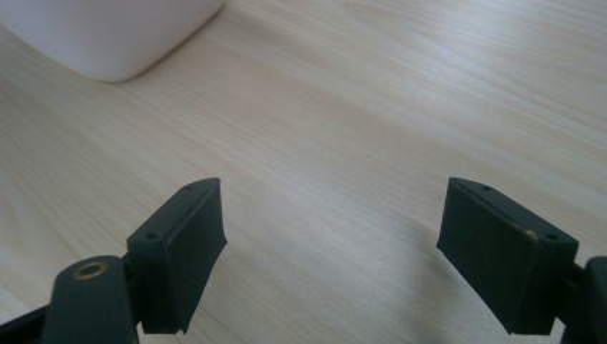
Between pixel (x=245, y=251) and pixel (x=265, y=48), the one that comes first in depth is pixel (x=245, y=251).
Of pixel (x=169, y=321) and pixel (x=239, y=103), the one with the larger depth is pixel (x=239, y=103).
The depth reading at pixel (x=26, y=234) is 123 mm.
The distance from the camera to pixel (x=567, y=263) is 62 mm.
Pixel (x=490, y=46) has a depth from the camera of 161 mm.
